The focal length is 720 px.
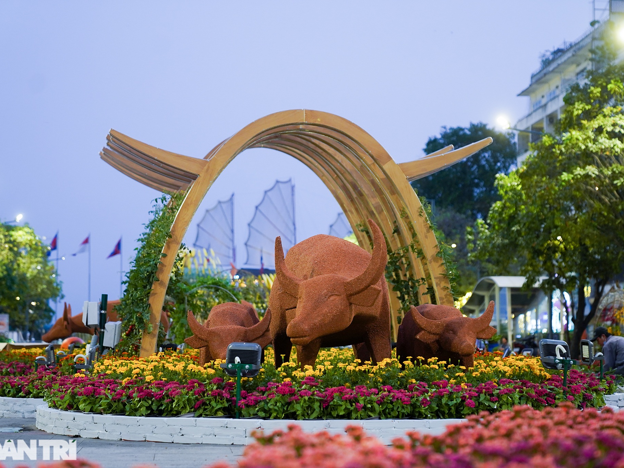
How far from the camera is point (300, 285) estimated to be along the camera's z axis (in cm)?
964

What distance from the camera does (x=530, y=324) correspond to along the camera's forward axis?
4583 centimetres

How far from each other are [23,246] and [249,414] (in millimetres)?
38618

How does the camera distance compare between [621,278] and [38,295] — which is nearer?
[621,278]

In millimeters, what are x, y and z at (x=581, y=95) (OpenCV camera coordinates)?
(7984, -4112, 21129)

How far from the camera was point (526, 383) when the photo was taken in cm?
929

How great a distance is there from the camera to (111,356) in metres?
13.5

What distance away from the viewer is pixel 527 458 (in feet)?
11.6

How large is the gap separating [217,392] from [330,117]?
7.06m

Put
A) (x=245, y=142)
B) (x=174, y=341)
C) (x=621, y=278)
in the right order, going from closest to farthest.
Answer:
(x=245, y=142) → (x=174, y=341) → (x=621, y=278)

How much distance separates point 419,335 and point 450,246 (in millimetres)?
4728

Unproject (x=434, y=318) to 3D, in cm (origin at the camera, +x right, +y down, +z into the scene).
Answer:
(190, 131, 1114)

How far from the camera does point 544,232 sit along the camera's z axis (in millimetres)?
22905

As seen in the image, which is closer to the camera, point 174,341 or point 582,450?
point 582,450

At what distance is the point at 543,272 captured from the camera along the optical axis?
84.8 ft

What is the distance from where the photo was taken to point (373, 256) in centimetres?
930

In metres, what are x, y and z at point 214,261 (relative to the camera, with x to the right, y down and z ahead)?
(-7.07, 2.00, 52.46)

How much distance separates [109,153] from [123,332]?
3.47m

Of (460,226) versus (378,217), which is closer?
(378,217)

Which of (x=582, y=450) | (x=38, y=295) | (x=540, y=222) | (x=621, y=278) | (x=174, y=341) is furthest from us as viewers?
(x=38, y=295)

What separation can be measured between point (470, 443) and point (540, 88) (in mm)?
47364

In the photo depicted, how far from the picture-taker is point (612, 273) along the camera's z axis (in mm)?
23668

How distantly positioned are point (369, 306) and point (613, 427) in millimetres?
5204
